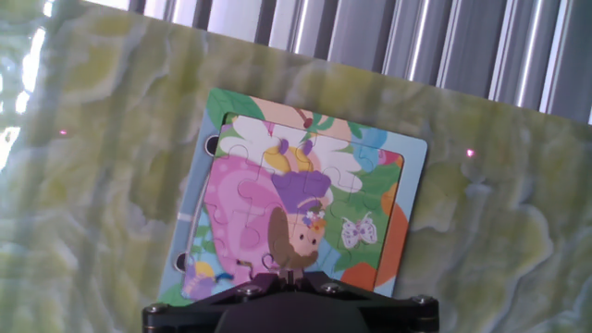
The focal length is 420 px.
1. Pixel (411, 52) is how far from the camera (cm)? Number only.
29.0
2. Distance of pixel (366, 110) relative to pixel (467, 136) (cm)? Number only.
7.4
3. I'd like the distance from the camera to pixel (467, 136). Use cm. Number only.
29.2
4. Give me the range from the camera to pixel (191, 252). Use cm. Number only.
26.9
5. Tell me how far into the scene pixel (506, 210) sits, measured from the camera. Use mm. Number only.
295
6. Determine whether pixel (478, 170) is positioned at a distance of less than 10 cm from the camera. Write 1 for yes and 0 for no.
0
